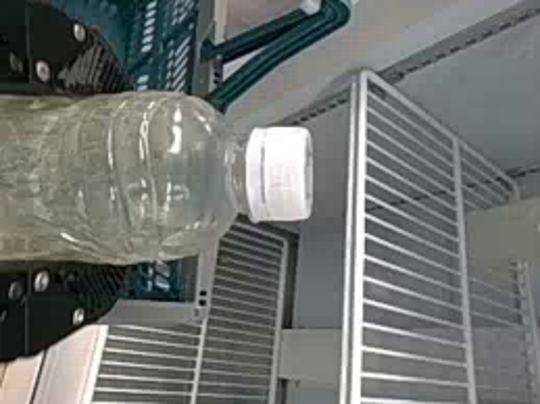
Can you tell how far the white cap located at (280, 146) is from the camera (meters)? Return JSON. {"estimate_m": 0.140}
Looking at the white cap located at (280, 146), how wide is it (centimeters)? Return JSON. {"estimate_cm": 2.0}
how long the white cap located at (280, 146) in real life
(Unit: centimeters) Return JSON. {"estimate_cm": 2.9}
